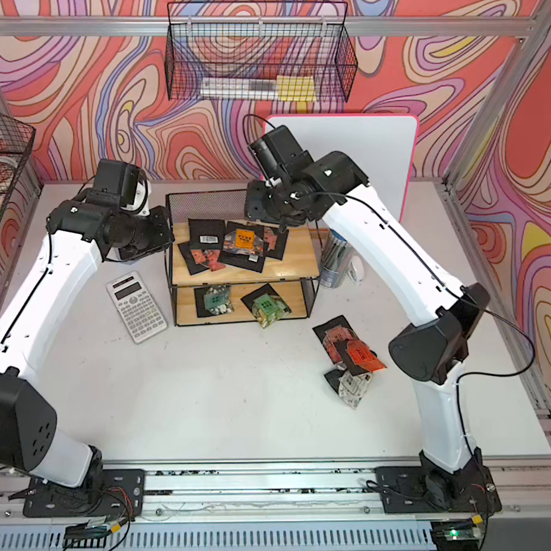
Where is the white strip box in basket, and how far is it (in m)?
(212, 90), 0.836 m
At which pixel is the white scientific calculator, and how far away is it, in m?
(134, 304), 0.971 m
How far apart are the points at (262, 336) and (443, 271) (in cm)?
48.6
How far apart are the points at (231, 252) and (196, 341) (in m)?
0.225
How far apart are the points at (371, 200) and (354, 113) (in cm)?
62.9
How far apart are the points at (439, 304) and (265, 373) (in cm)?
47.9
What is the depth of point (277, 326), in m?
0.940
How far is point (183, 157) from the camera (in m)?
1.210
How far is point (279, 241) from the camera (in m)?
0.891
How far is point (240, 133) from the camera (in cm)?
114.9
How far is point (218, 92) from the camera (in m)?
0.842
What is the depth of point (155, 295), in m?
0.996
